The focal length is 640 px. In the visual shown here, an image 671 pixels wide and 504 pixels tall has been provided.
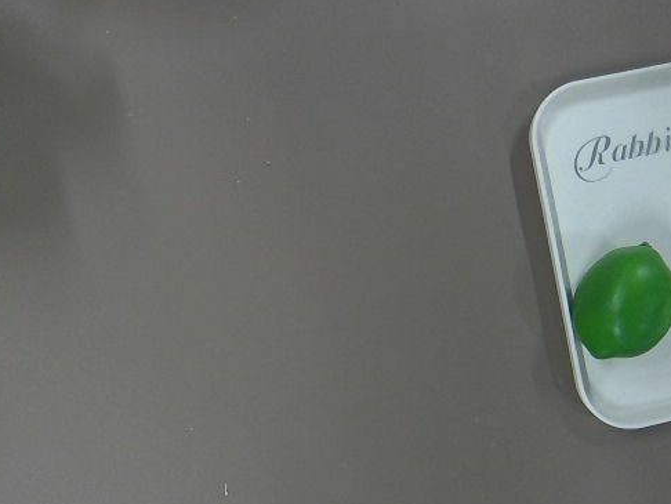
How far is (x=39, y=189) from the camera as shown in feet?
1.272

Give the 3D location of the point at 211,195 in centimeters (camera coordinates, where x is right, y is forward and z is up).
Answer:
(-7.7, 39.9, 3.5)

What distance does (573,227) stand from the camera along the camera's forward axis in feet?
1.384

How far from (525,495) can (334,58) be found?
0.996ft

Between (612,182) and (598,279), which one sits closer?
(598,279)

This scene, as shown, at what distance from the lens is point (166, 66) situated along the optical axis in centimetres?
39.8

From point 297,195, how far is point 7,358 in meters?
0.206

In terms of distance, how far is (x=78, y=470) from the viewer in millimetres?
385

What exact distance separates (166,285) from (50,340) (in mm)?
79

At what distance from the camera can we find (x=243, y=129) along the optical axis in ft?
1.320

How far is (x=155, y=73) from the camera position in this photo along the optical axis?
0.397 meters

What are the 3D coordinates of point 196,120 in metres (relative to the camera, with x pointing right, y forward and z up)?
(-0.086, 0.399, 0.081)

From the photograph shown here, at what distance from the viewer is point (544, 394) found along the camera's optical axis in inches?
16.45

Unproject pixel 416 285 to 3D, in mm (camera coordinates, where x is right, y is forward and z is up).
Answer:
(51, 411, -21)

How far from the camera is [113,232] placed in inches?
15.42

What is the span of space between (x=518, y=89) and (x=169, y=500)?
0.341 meters

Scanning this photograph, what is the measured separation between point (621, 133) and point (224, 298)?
0.901ft

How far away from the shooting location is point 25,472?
0.381m

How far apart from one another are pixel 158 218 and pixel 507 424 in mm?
257

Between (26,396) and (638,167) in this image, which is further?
(638,167)

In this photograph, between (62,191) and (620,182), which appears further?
(620,182)
